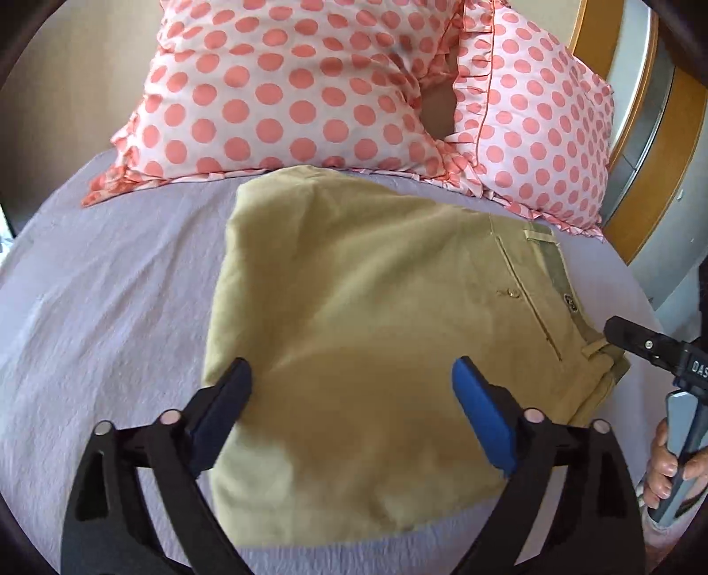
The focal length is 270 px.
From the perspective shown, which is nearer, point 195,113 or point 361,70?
point 195,113

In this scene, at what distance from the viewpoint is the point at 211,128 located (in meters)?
0.213

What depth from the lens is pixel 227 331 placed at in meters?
0.118

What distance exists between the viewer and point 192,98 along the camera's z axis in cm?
19.3

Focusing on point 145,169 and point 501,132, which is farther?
point 501,132

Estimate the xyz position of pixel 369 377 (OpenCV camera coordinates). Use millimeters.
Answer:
(8, 42, 125)

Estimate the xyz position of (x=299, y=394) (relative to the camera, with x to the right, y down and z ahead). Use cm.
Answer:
(-2.4, 4.7, 11.3)

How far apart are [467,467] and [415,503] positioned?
30 mm

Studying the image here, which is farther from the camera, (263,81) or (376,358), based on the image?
(263,81)

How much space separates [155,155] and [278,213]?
0.203 metres

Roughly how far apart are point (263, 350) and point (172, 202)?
0.193 m

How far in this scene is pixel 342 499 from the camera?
8.0cm

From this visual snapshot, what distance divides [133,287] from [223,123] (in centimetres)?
18.3

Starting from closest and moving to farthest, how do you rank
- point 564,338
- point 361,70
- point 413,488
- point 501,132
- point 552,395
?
point 413,488 < point 552,395 < point 564,338 < point 361,70 < point 501,132

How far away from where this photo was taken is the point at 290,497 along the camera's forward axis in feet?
0.259

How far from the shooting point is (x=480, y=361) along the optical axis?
0.139m

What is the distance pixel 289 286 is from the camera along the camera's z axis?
0.482ft

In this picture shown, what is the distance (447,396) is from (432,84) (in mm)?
462

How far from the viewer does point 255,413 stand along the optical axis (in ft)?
0.338

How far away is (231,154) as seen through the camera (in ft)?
0.776

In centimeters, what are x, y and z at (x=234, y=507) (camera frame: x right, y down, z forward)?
(-4.9, 8.9, 7.6)

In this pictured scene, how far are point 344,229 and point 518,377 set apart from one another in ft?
0.488

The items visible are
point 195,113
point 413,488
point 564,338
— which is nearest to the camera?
point 413,488
